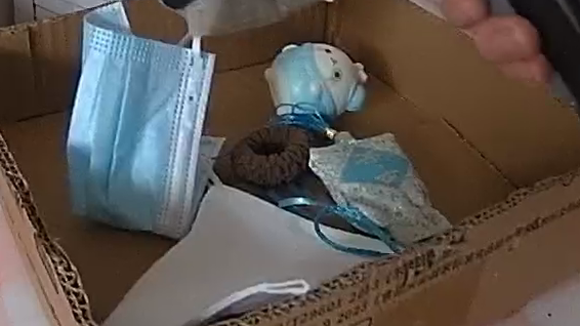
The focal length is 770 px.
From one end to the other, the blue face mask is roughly 3.3 in.
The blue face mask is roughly 2.3 in across.
